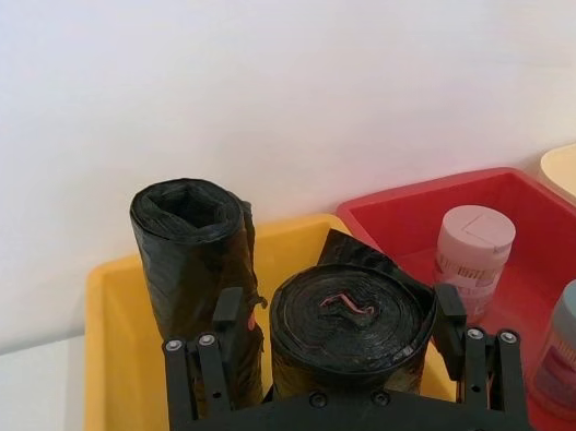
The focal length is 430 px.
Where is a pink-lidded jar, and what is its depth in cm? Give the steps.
Pixel: (475, 237)
Opposite edges: (437, 252), (501, 271)
Apparent span = sqrt((501 - 437)^2 + (271 - 252)^2) = 67 px
Physical span: about 4.7 cm
Depth = focal length * physical span / apparent span = 430 * 4.7 / 67 = 30.2 cm
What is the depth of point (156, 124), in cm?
26.7
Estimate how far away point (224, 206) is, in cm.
18.2
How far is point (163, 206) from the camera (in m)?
0.18
